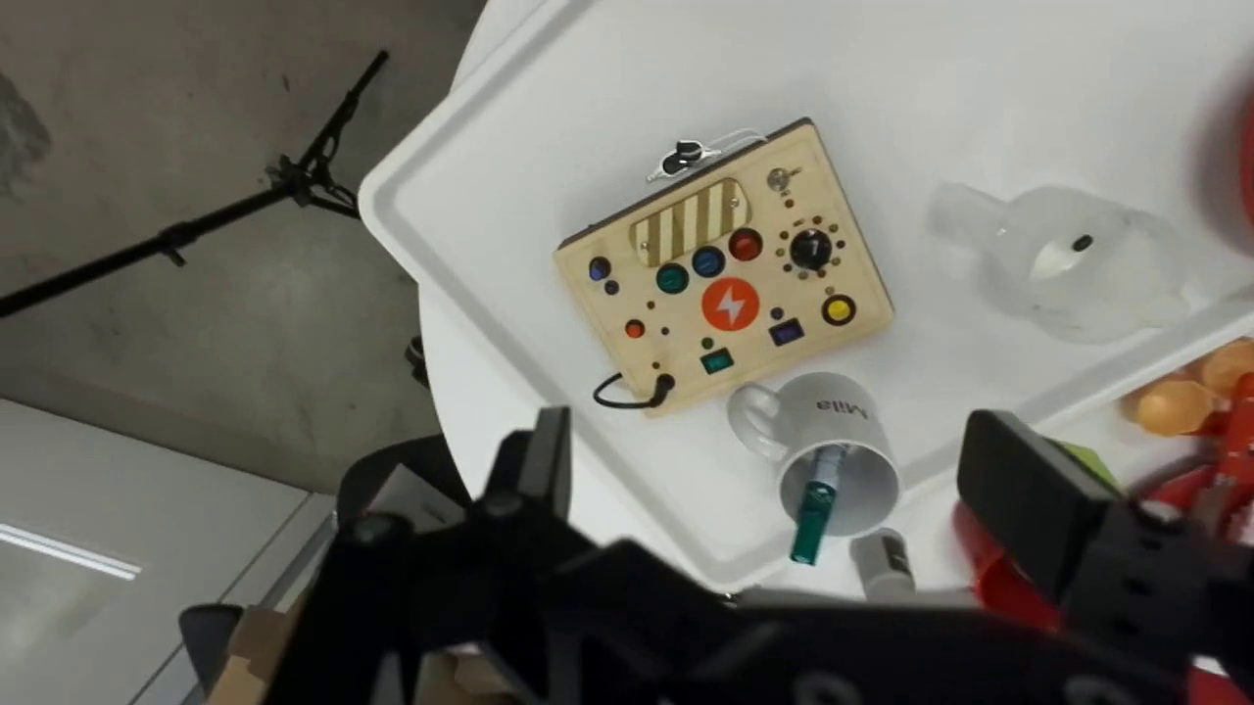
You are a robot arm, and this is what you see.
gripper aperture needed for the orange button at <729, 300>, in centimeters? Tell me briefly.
The span of the orange button at <729, 300> from edge to edge is 4.0 cm.
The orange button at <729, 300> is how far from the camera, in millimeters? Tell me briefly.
In this image, the depth of the orange button at <729, 300> is roughly 498 mm.
